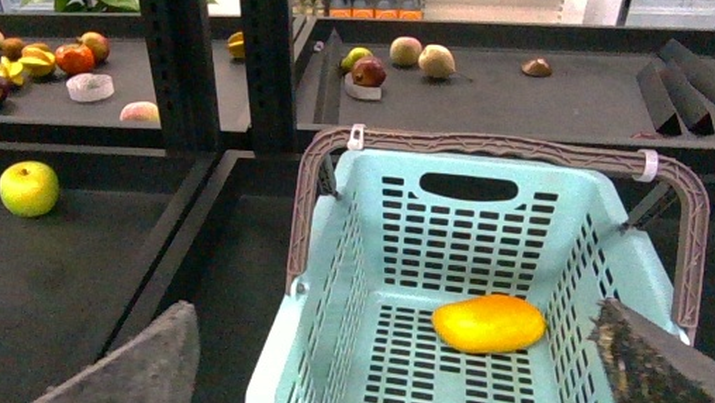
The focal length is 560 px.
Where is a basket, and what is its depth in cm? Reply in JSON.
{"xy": [273, 395], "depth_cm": 35.7}
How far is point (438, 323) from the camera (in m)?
0.62
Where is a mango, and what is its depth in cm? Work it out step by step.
Location: (490, 323)
Edges: (434, 326), (545, 320)
Span in the image = √((545 − 434)² + (326 − 320)²) = 111 px
Real span ≈ 12.1 cm
Distance from the camera = focal length × real span ÷ span in the image = 560 × 12.1 ÷ 111 = 61.0 cm
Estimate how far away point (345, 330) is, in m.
0.57
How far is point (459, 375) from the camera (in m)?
0.59
